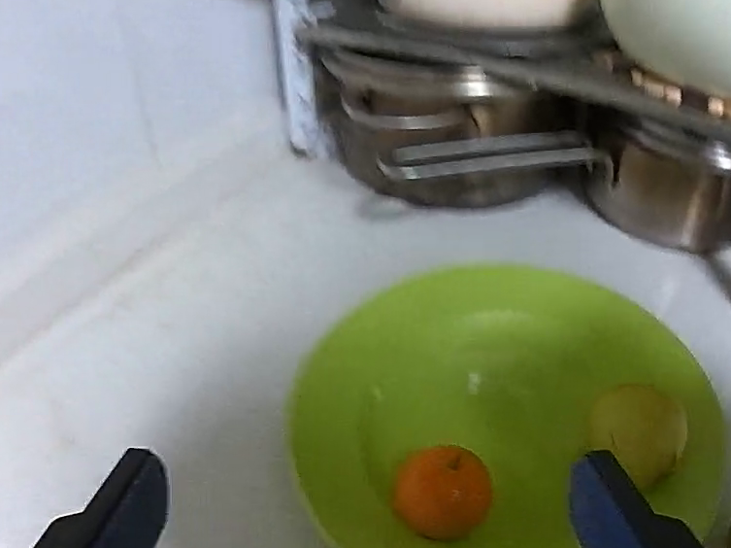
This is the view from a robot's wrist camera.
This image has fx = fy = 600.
For the small orange citrus fruit at (x=442, y=495) and the round lime-green plastic plate, whose distance to the camera is larger? -> The round lime-green plastic plate
How wide is the small orange citrus fruit at (x=442, y=495), so I know how far to open the claw? -> 1.6 inches
